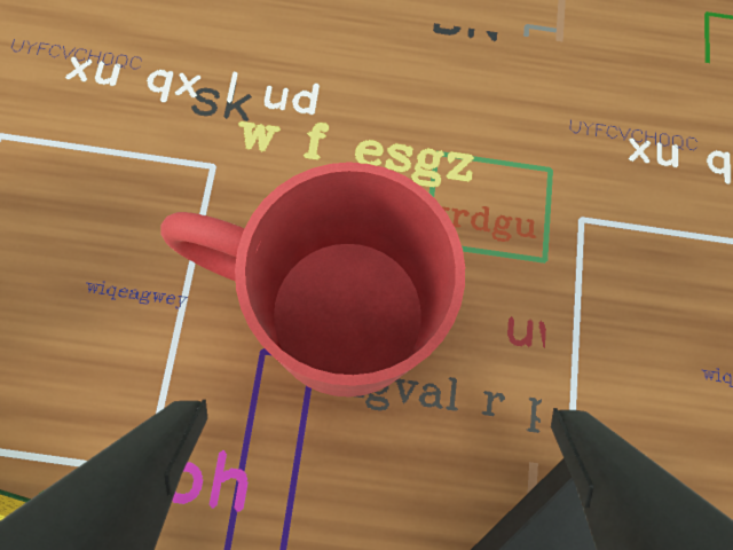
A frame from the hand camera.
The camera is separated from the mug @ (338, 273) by twenty-six centimetres.
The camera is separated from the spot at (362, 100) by twenty-eight centimetres.
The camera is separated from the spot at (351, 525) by twenty-three centimetres.
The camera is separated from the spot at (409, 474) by twenty-four centimetres.
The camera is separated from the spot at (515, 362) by twenty-five centimetres.
